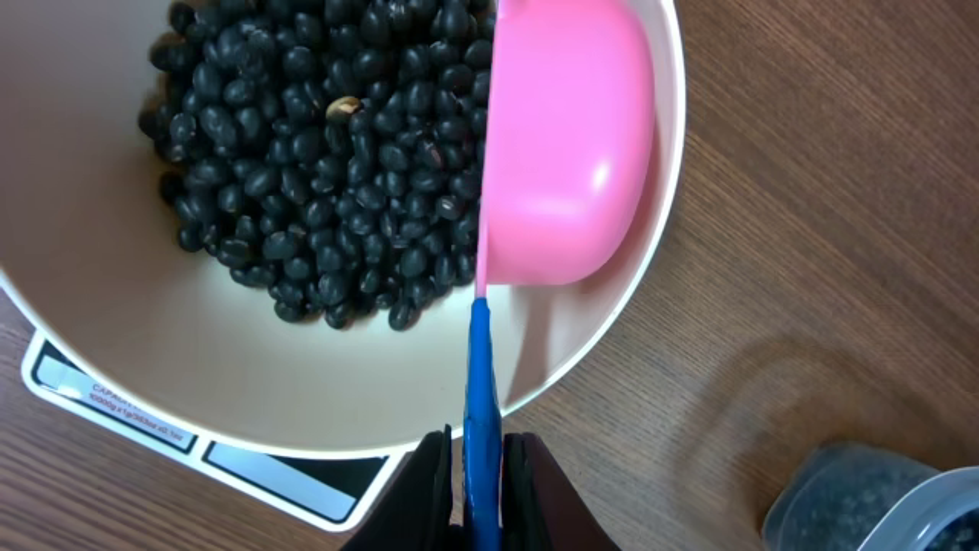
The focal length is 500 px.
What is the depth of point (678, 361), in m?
0.245
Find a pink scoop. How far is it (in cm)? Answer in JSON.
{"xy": [569, 138], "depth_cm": 10.9}
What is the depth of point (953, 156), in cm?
24.4
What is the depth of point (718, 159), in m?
0.231
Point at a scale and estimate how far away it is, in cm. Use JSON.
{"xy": [325, 490], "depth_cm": 21.6}
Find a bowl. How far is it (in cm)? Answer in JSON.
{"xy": [300, 391], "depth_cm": 14.5}
